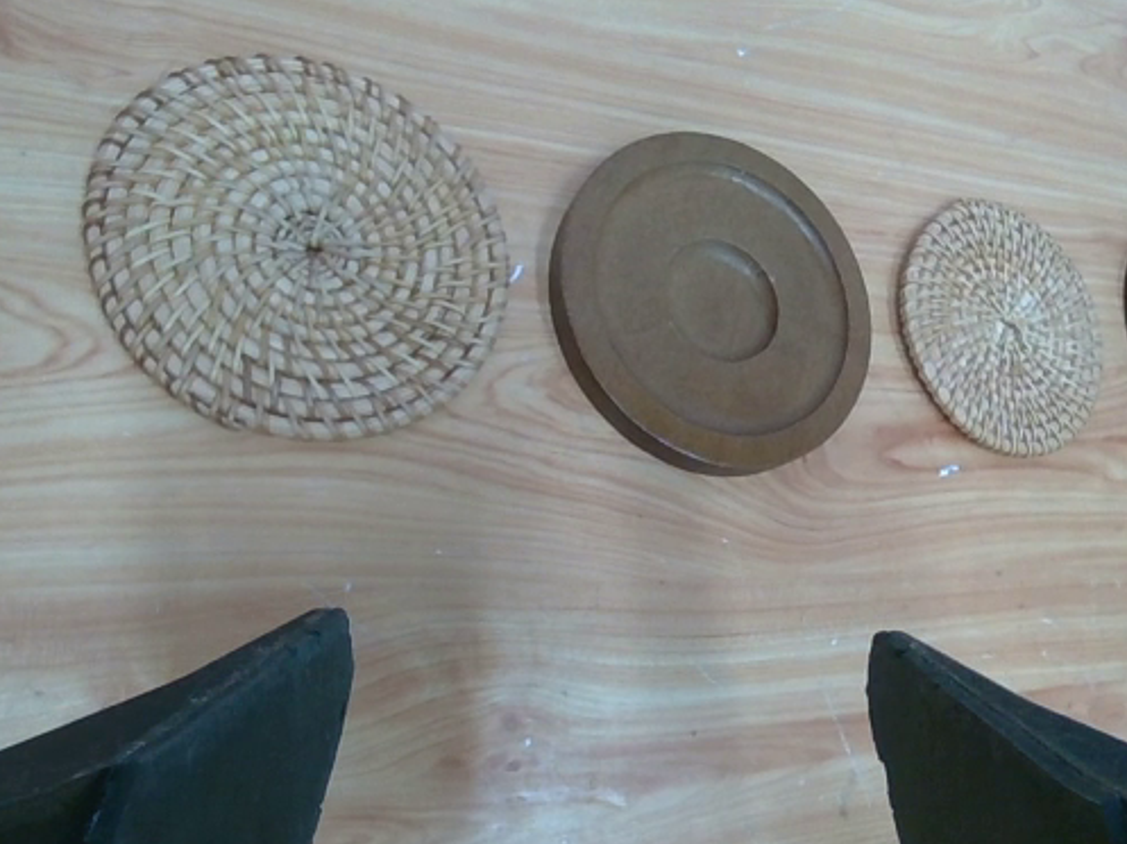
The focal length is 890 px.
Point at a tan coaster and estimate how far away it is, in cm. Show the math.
Location: (295, 246)
Edges: (87, 248), (504, 248)
Size in pixels = 504 − 87 = 417 px
Physical size ≈ 10.6 cm
Distance = focal length × physical size ÷ size in pixels = 890 × 10.6 ÷ 417 = 22.6 cm
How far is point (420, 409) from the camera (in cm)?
23.8
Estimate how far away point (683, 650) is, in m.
0.261
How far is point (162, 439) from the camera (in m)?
0.216
